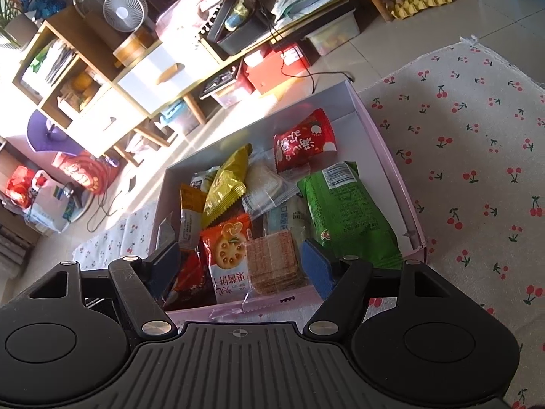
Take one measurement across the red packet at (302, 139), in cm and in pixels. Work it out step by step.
Actual size ≈ 6.8 cm
Endpoints: (273, 152), (332, 127)
Size in pixels = √((332 - 273)² + (152 - 127)²) = 64 px
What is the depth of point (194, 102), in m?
1.127
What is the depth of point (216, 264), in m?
0.226
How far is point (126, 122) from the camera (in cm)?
113.2
